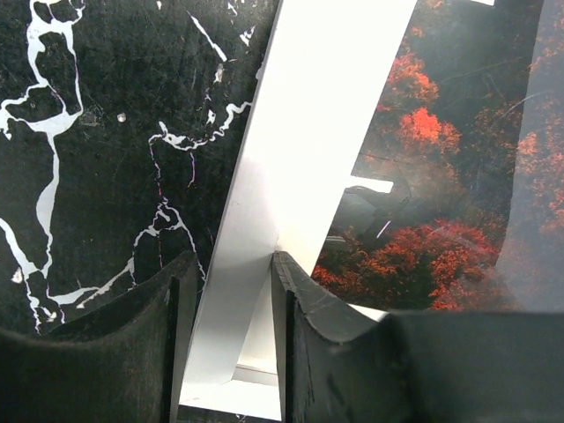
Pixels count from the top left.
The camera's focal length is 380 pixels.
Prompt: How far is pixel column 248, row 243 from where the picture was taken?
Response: 142mm

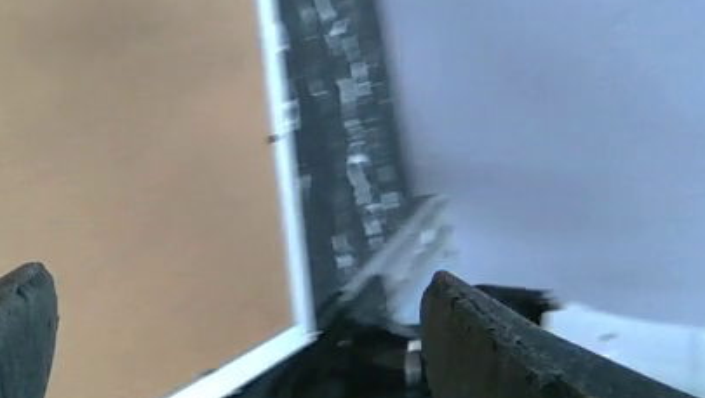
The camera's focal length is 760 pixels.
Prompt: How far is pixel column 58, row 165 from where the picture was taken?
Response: 306mm

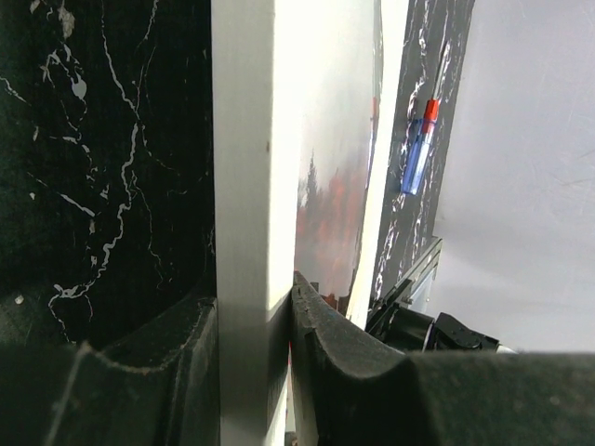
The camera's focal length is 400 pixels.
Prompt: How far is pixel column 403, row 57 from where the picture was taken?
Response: 423mm

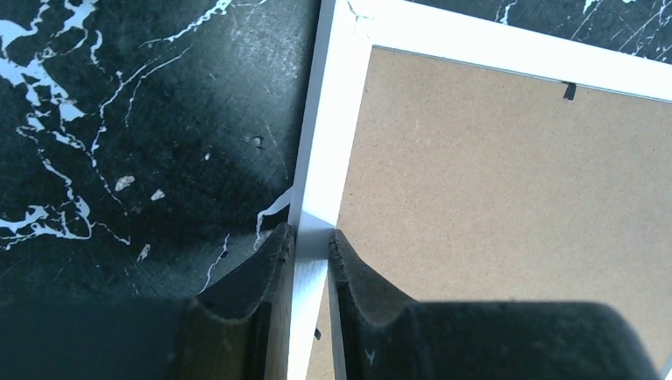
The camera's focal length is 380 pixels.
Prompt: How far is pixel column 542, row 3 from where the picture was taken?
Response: 159mm

